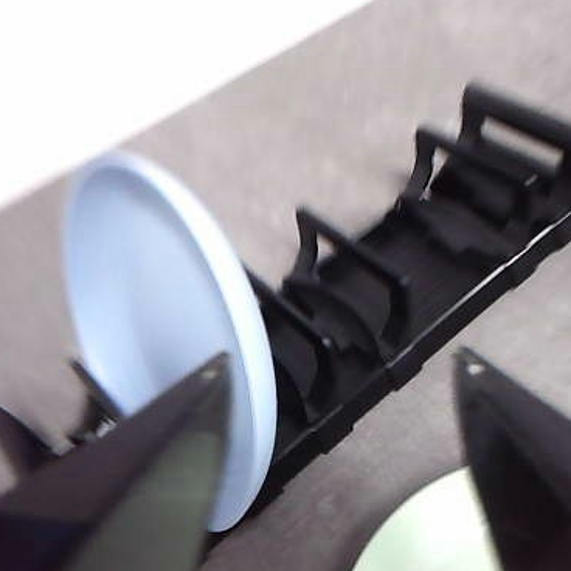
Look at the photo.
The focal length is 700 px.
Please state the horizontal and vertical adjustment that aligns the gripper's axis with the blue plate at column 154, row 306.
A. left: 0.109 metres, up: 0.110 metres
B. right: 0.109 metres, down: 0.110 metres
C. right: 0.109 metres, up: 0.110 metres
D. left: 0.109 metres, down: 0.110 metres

D

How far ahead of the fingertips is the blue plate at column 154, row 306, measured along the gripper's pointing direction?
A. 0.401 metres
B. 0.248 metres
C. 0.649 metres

B

